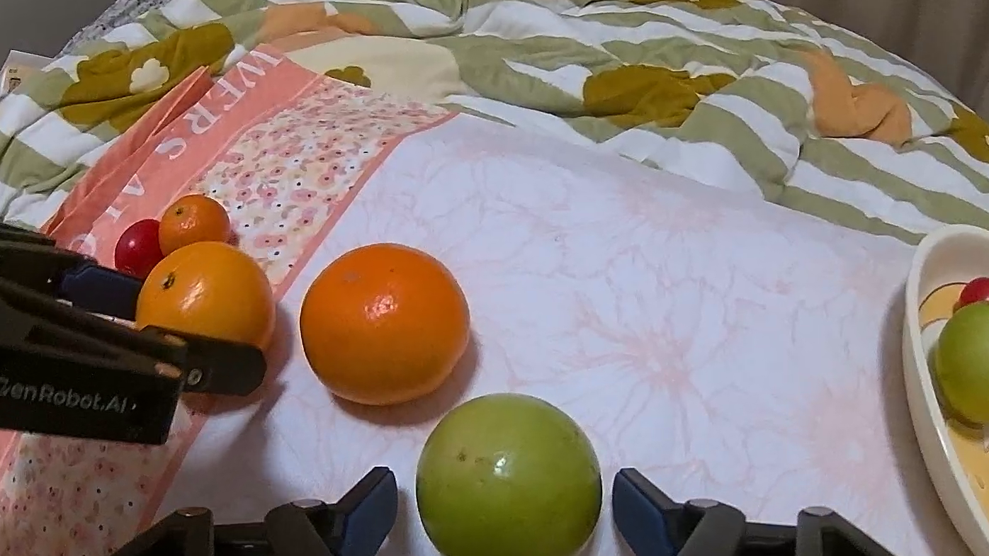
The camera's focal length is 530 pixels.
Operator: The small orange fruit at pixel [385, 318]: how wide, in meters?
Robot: approx. 0.057 meters
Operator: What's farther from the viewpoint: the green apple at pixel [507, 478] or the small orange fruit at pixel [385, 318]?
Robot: the small orange fruit
